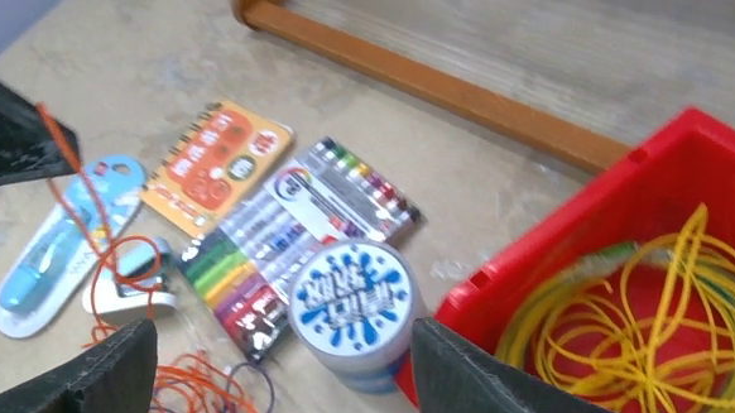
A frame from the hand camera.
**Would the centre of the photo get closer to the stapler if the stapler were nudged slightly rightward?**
Yes.

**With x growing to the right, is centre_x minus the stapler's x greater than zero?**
Yes.

